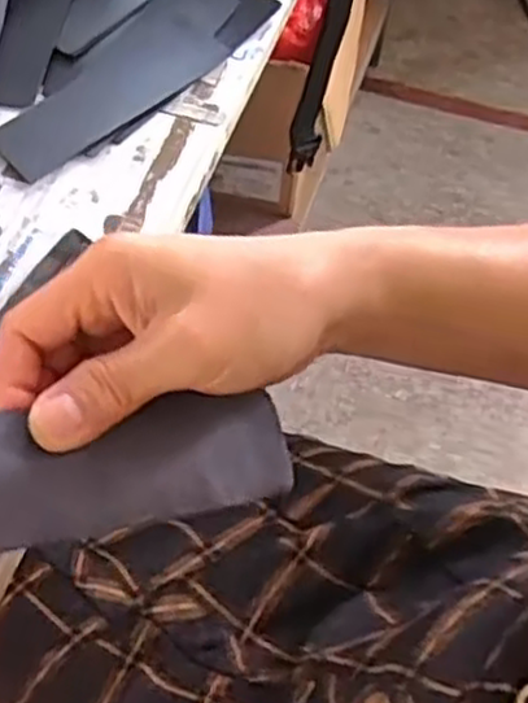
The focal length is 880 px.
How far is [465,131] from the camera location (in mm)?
1530

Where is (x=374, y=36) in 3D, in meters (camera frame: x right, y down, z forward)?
(0.194, -0.541, 1.500)

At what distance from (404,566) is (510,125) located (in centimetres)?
112.4

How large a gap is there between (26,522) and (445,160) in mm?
1318

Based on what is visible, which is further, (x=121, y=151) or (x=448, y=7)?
(x=448, y=7)

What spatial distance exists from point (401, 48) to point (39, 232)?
1359mm

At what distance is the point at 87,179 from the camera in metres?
0.462

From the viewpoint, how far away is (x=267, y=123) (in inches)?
39.84

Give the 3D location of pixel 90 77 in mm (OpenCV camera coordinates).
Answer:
(-98, -155, 481)

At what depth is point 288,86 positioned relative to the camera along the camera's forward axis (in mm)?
976

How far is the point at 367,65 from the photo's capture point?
157.7 centimetres

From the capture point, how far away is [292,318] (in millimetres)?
318

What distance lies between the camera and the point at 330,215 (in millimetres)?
1426

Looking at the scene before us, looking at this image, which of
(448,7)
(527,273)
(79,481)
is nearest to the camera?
(79,481)

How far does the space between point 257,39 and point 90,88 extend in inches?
4.40

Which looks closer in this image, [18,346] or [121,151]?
[18,346]

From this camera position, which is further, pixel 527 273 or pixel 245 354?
pixel 527 273

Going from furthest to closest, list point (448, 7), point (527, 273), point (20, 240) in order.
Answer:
1. point (448, 7)
2. point (20, 240)
3. point (527, 273)

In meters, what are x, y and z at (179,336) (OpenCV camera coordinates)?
(-0.028, -0.005, 0.299)

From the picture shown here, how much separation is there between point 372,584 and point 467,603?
0.157 meters

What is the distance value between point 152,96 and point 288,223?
0.768m

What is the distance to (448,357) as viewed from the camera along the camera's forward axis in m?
0.391

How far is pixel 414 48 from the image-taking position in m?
1.646
